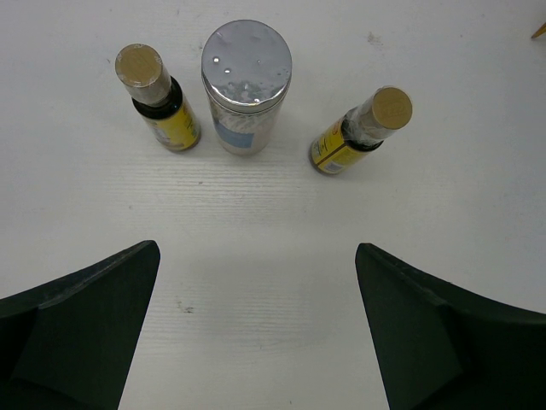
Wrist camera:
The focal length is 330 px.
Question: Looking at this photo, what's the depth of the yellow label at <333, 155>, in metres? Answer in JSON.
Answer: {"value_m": 0.293}

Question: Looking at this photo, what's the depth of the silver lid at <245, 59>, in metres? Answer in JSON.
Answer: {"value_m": 0.204}

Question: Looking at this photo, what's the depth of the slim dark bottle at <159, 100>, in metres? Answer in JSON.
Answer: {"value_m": 0.220}

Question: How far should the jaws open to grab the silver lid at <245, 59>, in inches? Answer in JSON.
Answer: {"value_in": 2.2}

